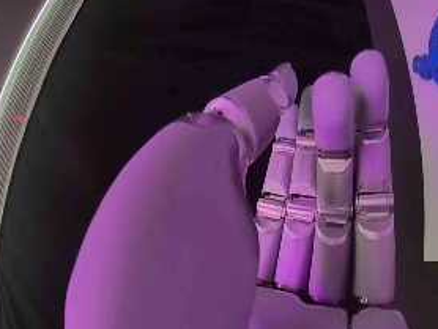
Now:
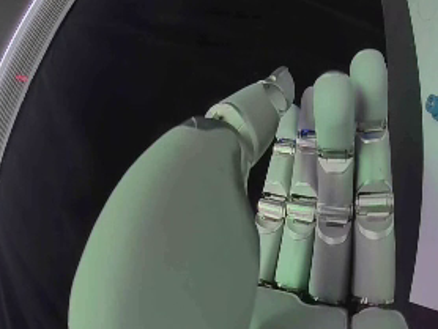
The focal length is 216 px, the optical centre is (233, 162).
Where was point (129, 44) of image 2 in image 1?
[122, 70]
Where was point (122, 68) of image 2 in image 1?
[117, 94]
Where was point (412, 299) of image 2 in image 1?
[426, 259]
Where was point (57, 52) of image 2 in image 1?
[52, 89]
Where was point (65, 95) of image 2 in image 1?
[63, 129]
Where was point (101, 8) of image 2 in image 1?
[91, 40]
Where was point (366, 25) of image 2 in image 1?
[349, 12]
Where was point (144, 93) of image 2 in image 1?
[141, 115]
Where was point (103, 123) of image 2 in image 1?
[103, 150]
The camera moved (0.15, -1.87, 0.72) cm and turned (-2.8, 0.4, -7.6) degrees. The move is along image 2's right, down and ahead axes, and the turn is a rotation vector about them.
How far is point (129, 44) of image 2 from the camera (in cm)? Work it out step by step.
In image 1: (122, 70)
Lens distortion: too large to triangulate
Depth ≈ 75.5 cm
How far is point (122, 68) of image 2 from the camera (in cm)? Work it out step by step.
In image 1: (117, 94)
Lens distortion: too large to triangulate
Depth ≈ 73.2 cm
